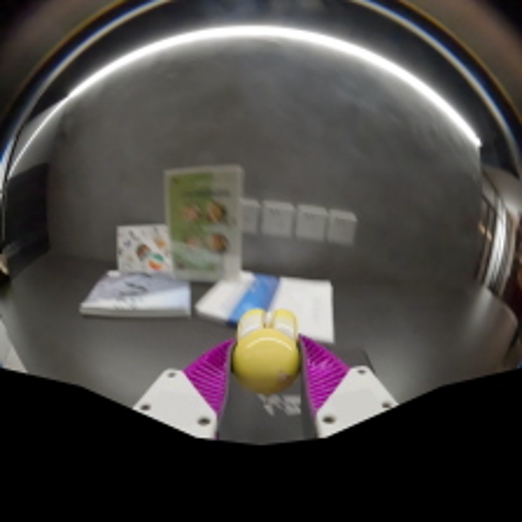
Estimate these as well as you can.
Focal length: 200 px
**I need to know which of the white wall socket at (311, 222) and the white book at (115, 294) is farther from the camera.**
white wall socket

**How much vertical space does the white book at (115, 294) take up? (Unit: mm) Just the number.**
22

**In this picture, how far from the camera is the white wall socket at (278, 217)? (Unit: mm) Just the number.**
594

